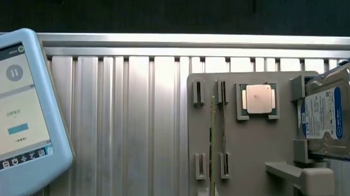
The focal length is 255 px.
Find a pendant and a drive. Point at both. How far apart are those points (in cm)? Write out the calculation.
Pendant: at (19, 113), depth ≈ 35.3 cm
Drive: at (336, 117), depth ≈ 28.2 cm
Gap across the image ≈ 40.5 cm
Depth gap = 35.3 − 28.2 = 7.1 cm
Straight-line distance = √(gap across the image² + depth gap²) = √(40.5² + 7.1²) = 41.1 cm
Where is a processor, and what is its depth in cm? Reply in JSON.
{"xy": [259, 99], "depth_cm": 37.6}
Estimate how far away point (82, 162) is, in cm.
38.8
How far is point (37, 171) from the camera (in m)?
0.344
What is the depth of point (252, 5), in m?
1.289
